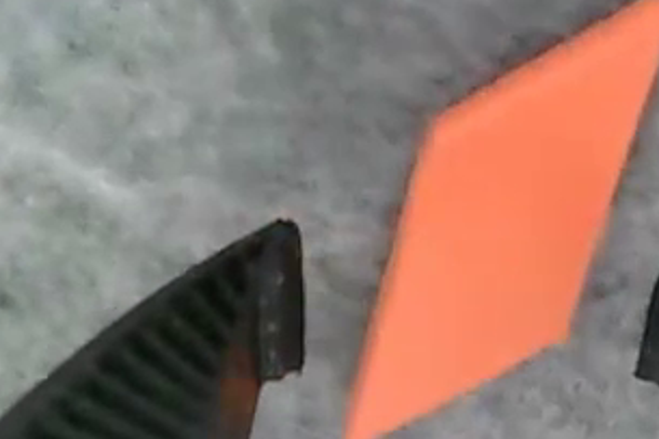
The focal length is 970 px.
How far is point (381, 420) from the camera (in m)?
0.140
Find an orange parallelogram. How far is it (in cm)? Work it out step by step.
Location: (510, 210)
Endpoints: (409, 187), (595, 250)
Size in pixels = √((595 - 409)² + (250 - 187)²) = 196 px
Actual size ≈ 2.7 cm
Depth = focal length · actual size / size in pixels = 970 · 2.7 / 196 = 13.4 cm
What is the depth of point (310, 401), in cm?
14.6
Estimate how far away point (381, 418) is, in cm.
14.0
